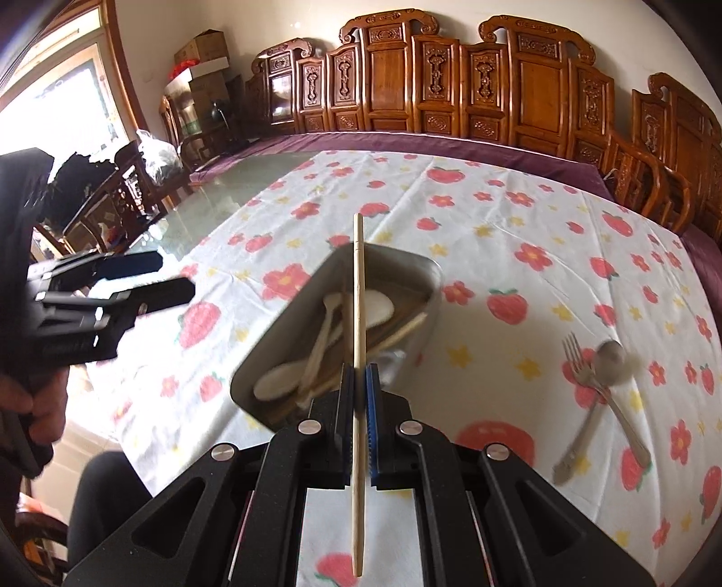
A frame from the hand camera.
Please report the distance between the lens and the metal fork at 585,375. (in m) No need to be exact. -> 0.21 metres
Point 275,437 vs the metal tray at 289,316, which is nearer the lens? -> point 275,437
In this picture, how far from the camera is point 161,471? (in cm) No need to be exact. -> 20 centimetres
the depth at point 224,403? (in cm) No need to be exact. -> 25 centimetres
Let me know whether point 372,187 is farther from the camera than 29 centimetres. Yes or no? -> yes
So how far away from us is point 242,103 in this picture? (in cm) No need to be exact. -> 144 centimetres
